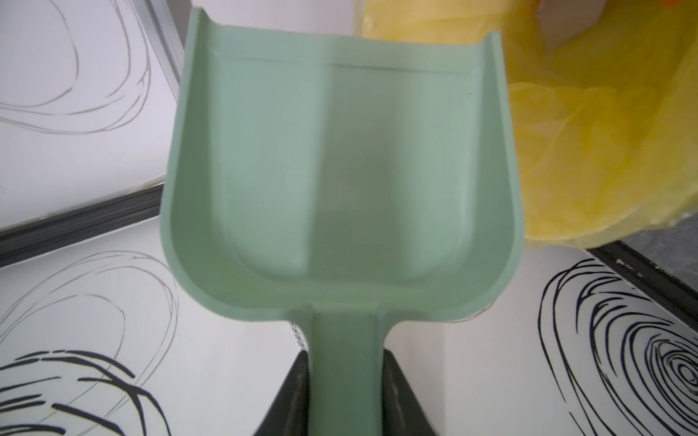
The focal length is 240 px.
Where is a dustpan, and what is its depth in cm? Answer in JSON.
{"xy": [343, 221], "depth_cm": 12.4}
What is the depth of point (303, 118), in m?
0.127
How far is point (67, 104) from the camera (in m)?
0.280
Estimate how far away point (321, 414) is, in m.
0.077
